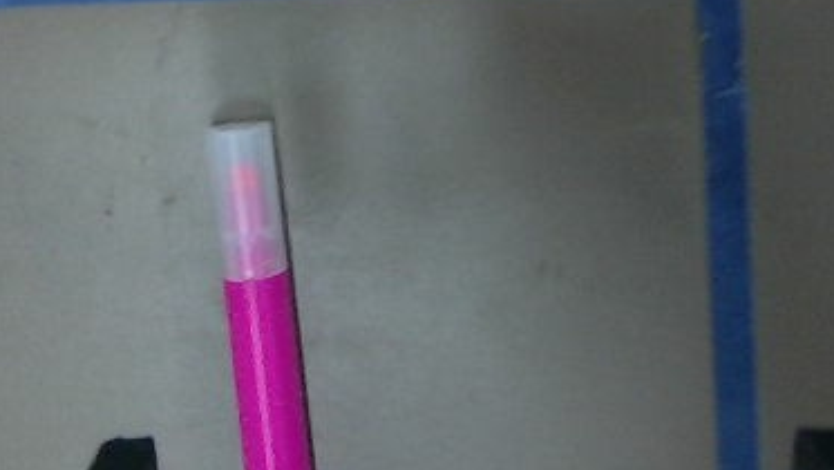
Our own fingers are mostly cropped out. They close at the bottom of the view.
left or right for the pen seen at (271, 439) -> Left, as far as I can tell.
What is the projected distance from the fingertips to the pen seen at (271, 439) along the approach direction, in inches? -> 2.9 in.
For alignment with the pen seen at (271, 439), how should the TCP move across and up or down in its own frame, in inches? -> You'd move 1.6 in to the left and 1.2 in down.
